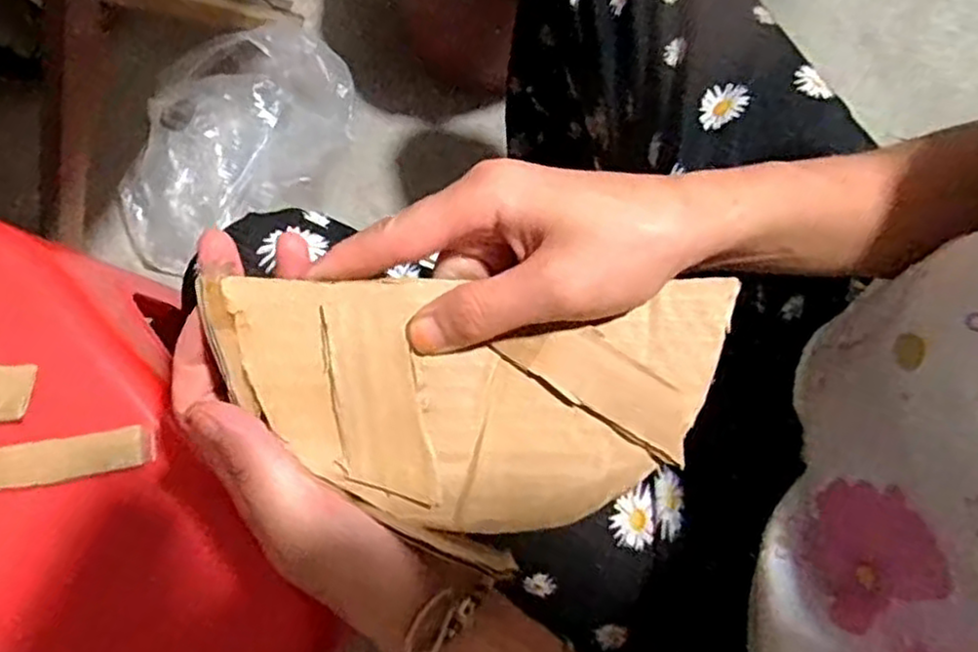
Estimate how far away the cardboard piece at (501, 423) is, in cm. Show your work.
Edges: (200, 315), (732, 318)
Real span ≈ 19.4 cm
Span in the image = √((732 − 200)² + (318 − 315)²) = 532 px
Focal length ≈ 720 px
Depth = focal length × real span / span in the image = 720 × 19.4 / 532 = 26.3 cm
